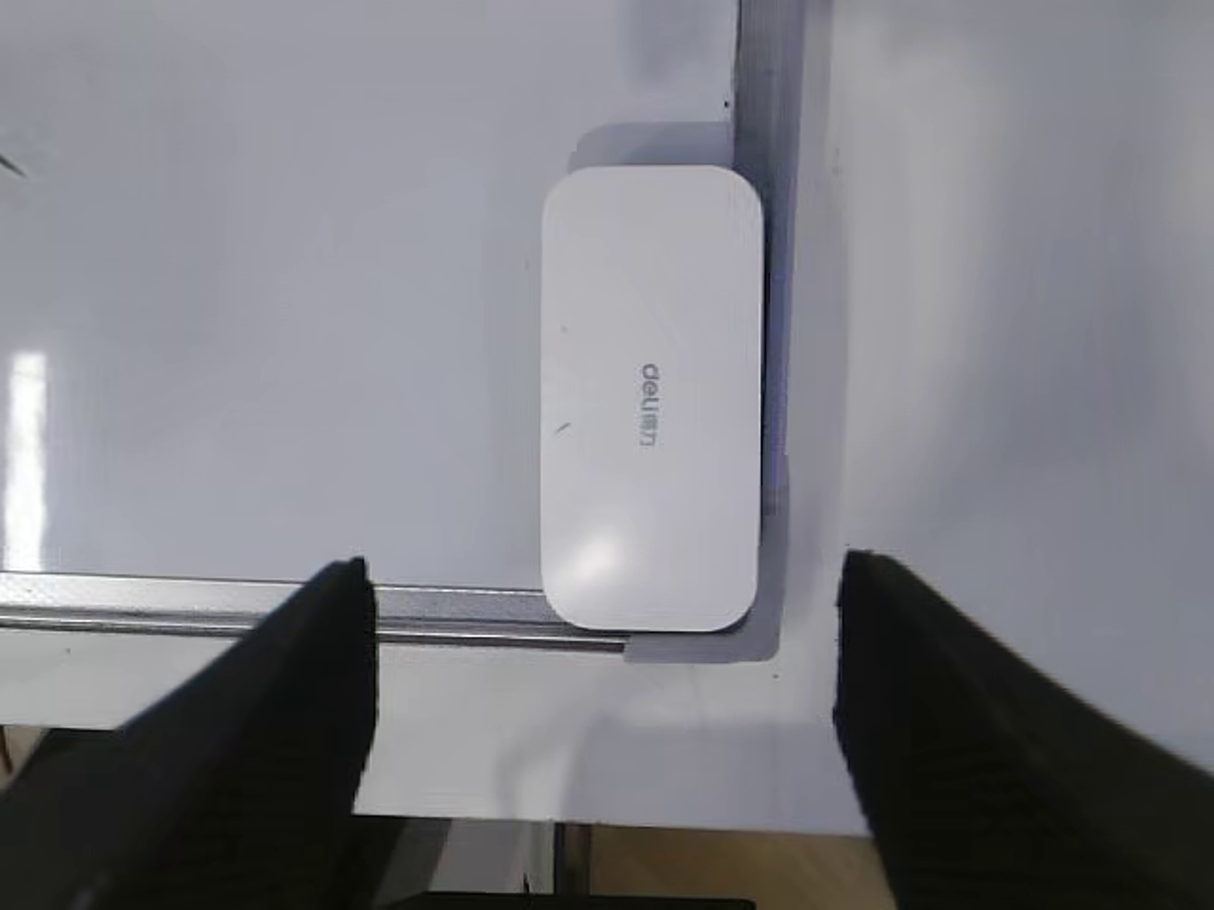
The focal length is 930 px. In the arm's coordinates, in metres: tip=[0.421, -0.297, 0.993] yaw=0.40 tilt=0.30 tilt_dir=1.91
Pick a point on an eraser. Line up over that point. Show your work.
Eraser: at (653, 399)
Going straight down, the gripper lands at: (584, 450)
Error right in the picture ≈ 0.019 m
Error up in the picture ≈ 0.015 m
Picture right, in the arm's axes = (cos(yaw), sin(yaw)) = (cos(0.40), sin(0.40)) = (0.921, 0.389)
Picture up, in the arm's axes = (-sin(yaw), cos(yaw)) = (-0.389, 0.921)
Move = error right × picture right + error up × picture up = 0.019 × (0.921, 0.389) + 0.015 × (-0.389, 0.921) = (0.012, 0.021) m
Target = tip + move = (0.421, -0.297) + (0.012, 0.021) = (0.433, -0.276) m
Distance to move = √(0.012² + 0.021²) = 0.024 m
Lined up to begin with (within 0.02 m)? 0.024 ≥ 0.02, so no
